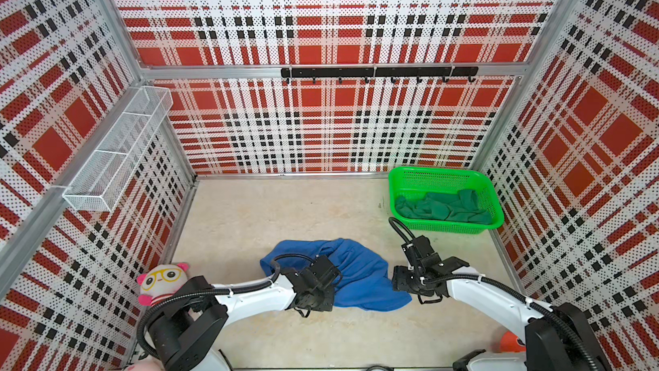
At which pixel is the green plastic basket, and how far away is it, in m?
(452, 201), 1.120 m
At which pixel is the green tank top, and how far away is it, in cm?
(462, 206), 110.9 cm
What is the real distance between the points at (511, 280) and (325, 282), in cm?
66.9
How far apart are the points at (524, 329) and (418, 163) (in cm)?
89.4
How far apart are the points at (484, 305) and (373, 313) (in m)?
0.389
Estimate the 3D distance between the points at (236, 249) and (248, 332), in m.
0.292
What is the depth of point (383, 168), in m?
1.276
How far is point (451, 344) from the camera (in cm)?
82.1
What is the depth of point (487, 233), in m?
1.045
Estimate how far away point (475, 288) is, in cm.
55.4
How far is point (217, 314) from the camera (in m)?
0.446
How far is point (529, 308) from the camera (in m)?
0.474
